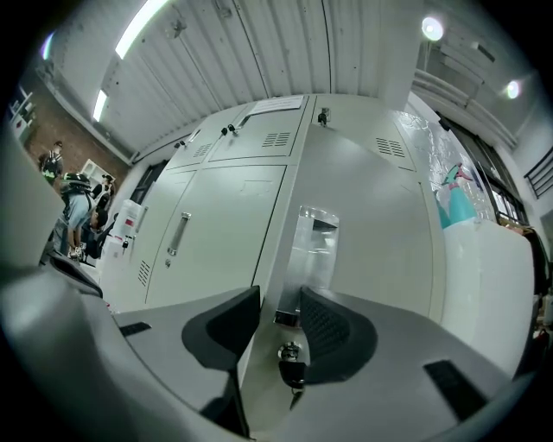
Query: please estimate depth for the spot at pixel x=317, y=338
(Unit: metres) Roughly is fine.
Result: 0.07 m
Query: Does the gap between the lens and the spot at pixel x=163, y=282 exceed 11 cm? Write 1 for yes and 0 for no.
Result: 1
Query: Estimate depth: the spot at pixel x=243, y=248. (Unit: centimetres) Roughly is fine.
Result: 22 cm
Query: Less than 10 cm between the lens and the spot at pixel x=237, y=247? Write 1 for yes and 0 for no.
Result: 0
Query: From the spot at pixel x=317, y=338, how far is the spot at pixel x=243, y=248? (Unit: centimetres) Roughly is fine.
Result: 18 cm
